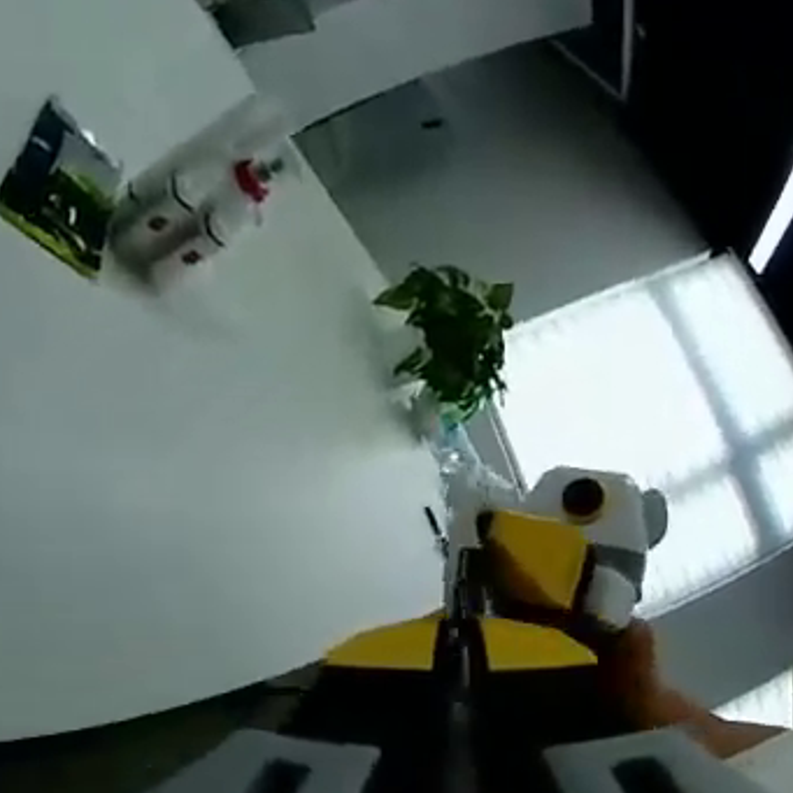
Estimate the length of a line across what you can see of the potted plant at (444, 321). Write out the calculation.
Real size ≈ 41.6 cm
Edge pixels: (444, 266), (444, 417)
Size in the image = 417 - 266 = 151 px
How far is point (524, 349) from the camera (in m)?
2.751
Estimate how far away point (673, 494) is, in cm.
235.6
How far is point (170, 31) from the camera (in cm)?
52.1
